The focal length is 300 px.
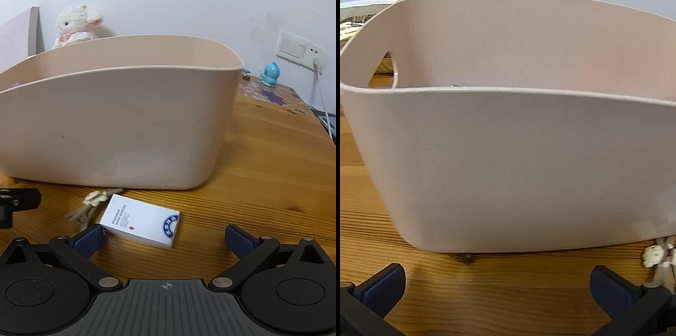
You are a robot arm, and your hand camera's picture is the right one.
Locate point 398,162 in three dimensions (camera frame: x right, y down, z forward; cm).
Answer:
(-4.2, -0.3, 11.0)

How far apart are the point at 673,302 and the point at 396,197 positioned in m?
0.122

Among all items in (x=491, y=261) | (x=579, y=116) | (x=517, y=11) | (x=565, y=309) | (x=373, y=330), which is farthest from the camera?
(x=517, y=11)

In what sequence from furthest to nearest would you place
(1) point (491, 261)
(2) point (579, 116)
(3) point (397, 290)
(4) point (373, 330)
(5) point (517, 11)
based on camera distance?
(5) point (517, 11) > (1) point (491, 261) > (3) point (397, 290) > (2) point (579, 116) > (4) point (373, 330)

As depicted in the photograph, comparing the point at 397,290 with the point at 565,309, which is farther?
the point at 565,309

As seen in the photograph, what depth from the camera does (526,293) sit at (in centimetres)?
16.0

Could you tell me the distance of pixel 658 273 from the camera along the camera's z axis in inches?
6.41

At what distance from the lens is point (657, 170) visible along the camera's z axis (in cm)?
12.0

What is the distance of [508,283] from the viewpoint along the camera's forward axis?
0.541ft

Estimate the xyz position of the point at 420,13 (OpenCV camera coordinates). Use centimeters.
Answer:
(-7.4, -13.6, 22.6)

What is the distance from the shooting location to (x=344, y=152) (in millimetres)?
244

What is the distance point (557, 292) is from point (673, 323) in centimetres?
8.9

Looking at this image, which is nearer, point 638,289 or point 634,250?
point 638,289

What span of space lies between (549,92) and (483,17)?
201 mm

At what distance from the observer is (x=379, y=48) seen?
17.5cm

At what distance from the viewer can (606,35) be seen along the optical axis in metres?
0.269

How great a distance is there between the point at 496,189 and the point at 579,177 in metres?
0.034

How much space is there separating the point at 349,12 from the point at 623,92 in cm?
36.7

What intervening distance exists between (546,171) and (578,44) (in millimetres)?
212

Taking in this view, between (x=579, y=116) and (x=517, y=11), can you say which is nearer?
(x=579, y=116)

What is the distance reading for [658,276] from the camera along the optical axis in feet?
0.528

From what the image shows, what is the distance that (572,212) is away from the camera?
0.139 metres

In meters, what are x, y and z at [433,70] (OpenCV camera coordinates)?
(-0.070, -0.095, 0.269)
